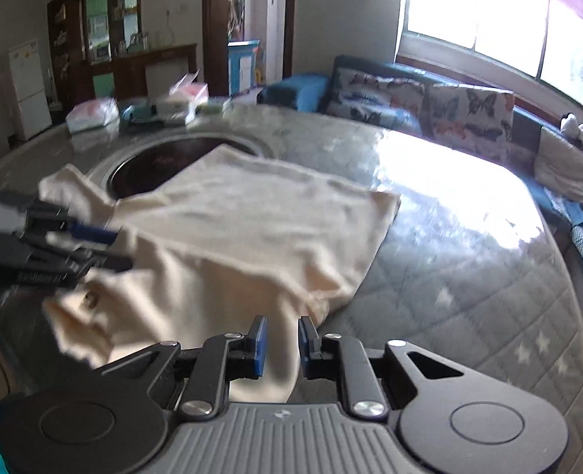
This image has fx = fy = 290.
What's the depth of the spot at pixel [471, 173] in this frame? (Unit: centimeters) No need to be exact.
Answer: Around 46 centimeters.
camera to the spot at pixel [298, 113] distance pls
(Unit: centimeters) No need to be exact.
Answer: Its depth is about 62 centimeters.
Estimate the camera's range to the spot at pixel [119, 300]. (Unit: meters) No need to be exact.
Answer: Estimated at 0.20 meters.
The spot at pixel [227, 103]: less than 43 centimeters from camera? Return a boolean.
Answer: false
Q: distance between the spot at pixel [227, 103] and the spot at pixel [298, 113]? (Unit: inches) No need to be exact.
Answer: Just about 7 inches.
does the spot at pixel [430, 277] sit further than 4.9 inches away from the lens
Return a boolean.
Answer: true
